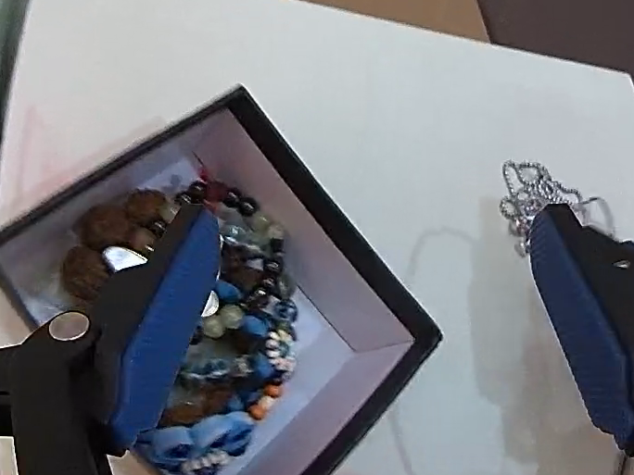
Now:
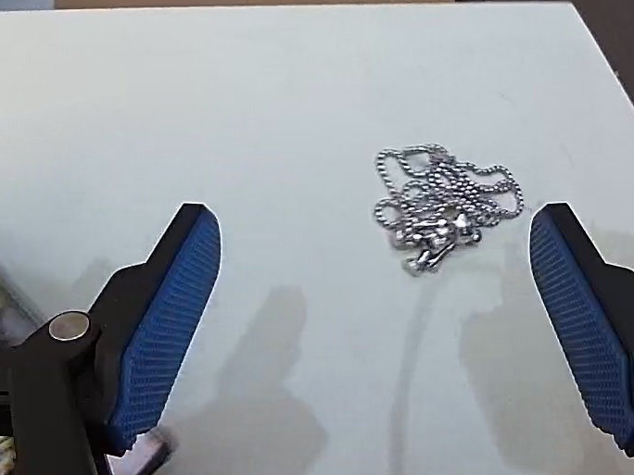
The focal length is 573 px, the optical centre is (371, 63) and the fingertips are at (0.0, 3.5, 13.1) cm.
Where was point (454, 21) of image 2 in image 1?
[519, 67]
